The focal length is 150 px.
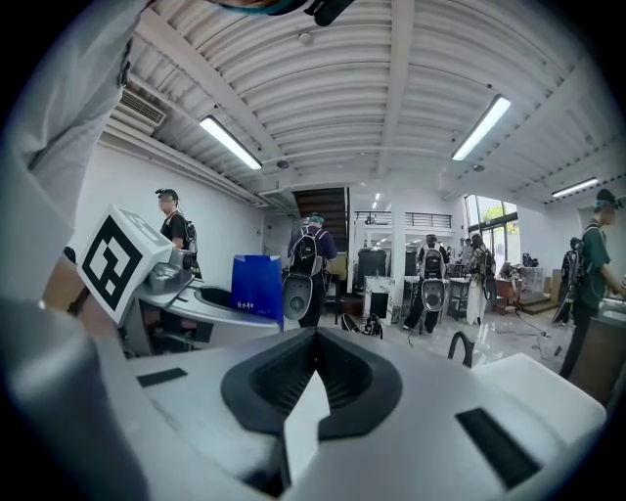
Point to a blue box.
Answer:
(257, 287)

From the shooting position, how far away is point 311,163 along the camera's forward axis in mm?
2656

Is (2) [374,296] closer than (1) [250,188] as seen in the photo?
Yes

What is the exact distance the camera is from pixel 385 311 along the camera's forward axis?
2.166 m

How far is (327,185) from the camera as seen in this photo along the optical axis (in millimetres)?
3025

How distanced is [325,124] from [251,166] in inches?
52.57

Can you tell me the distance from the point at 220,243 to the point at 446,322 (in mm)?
5015

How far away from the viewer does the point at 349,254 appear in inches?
122.74

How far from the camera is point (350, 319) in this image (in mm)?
1977

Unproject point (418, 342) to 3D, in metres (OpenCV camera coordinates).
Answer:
(1.432, 1.267, 1.621)

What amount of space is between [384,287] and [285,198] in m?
3.392

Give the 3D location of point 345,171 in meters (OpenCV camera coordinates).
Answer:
(0.626, -1.683, 2.809)

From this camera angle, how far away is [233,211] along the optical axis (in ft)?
11.000

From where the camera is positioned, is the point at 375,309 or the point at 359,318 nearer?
the point at 375,309

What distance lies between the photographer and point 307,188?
3215 millimetres

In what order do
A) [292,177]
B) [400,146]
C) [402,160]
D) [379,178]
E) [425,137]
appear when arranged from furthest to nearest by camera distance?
[292,177] → [379,178] → [402,160] → [400,146] → [425,137]

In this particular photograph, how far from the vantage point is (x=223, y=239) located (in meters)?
3.158

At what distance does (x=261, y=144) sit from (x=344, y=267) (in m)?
2.633
